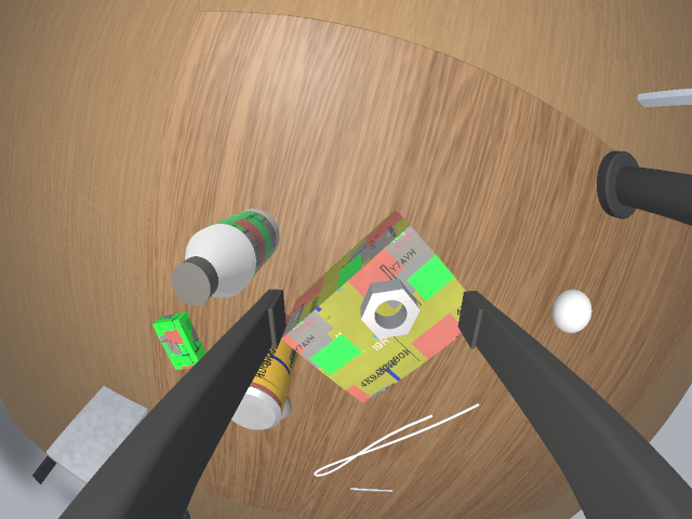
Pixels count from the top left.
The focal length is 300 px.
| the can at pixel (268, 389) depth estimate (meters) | 0.212 |
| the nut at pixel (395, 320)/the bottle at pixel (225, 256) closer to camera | bottle |
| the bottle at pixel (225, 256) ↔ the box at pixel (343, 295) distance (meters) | 0.095 |
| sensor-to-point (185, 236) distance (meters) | 0.304 |
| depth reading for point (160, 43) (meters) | 0.839 |
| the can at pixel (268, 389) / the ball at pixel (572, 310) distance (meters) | 0.338 |
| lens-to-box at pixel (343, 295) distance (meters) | 0.231 |
